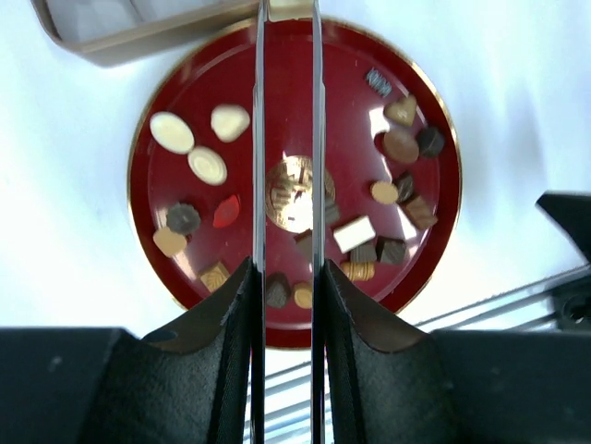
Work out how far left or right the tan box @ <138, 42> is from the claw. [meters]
Probably 0.122 meters to the left.
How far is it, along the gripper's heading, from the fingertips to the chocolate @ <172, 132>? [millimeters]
About 178 millimeters along the axis.
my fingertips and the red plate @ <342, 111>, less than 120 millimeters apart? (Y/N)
N
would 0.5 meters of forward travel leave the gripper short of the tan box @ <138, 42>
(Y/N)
N
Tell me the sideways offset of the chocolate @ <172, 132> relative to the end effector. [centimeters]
Maybe 10.2 centimeters to the left.
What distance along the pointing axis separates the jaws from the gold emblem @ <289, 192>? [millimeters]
I'd say 162 millimeters.
